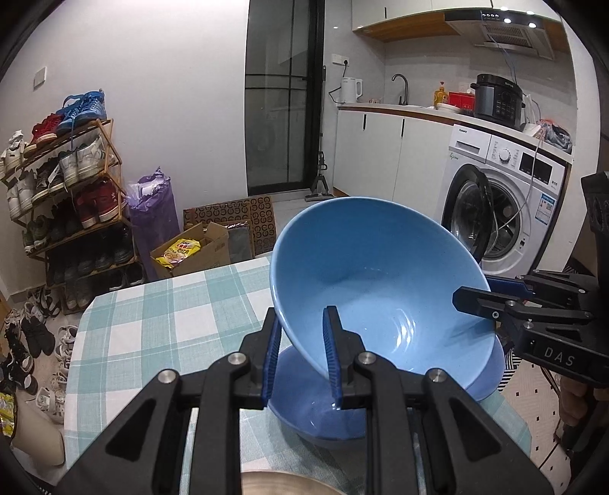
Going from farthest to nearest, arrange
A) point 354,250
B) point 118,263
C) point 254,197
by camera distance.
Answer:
point 254,197 → point 118,263 → point 354,250

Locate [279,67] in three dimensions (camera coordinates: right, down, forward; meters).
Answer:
(-0.184, -1.475, 1.424)

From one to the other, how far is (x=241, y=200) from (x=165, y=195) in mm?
453

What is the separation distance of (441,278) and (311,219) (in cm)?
13.0

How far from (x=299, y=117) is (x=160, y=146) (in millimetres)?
1252

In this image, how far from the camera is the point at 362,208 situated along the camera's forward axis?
198 mm

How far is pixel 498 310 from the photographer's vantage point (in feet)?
0.358

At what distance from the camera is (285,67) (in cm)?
144.1

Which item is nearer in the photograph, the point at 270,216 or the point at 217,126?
the point at 217,126

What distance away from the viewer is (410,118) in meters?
1.158

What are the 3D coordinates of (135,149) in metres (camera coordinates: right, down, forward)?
(-0.811, -0.498, 0.832)

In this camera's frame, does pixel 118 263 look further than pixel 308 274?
Yes

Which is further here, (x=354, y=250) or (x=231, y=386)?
(x=354, y=250)

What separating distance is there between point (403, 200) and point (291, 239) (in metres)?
1.462

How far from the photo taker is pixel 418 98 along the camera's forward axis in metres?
1.482

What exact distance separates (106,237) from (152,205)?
1.491ft

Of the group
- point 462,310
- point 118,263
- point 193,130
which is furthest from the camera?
point 193,130

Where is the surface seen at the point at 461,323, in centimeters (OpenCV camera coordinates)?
(12.9, 5.7, 15.1)

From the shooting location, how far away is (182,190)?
41.70 inches

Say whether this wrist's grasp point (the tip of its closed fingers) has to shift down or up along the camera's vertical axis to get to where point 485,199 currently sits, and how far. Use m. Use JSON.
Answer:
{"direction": "up", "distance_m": 0.212}

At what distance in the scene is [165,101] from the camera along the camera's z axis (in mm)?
780

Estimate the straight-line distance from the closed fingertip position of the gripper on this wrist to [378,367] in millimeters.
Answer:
64

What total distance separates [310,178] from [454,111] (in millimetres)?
1370

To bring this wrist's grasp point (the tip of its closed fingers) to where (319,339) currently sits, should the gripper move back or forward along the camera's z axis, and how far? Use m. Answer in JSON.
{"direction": "forward", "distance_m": 0.029}

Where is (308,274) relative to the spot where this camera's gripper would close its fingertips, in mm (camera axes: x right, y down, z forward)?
(4, -18, 50)

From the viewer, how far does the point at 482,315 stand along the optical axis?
4.81 inches

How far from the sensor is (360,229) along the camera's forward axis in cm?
20.6
